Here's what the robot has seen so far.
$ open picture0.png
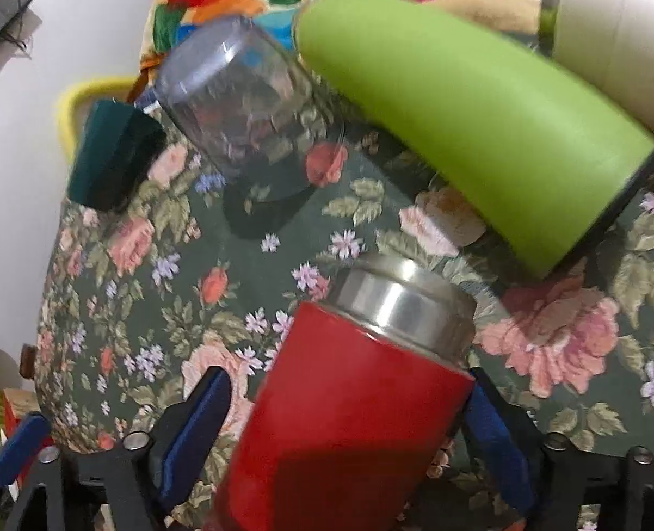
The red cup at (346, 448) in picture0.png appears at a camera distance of 8 cm.
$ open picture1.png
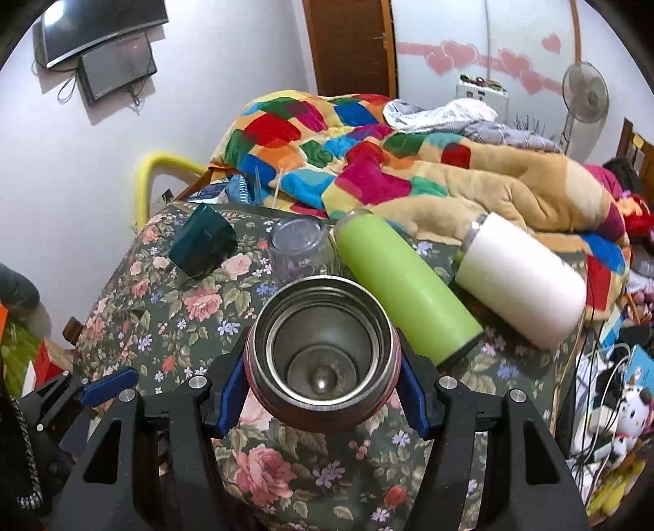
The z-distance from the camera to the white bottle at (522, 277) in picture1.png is 16 cm.
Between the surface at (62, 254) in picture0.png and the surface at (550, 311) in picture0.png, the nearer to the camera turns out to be the surface at (550, 311) in picture0.png.
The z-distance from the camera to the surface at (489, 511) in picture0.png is 9 cm.
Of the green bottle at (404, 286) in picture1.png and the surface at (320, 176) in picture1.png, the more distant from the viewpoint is the surface at (320, 176) in picture1.png.
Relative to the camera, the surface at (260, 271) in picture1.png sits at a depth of 31 cm.
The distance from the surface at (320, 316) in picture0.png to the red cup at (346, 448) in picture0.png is 3 cm.
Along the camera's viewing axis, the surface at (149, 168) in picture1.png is 101 cm out.
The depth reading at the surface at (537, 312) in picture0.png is 11 cm.
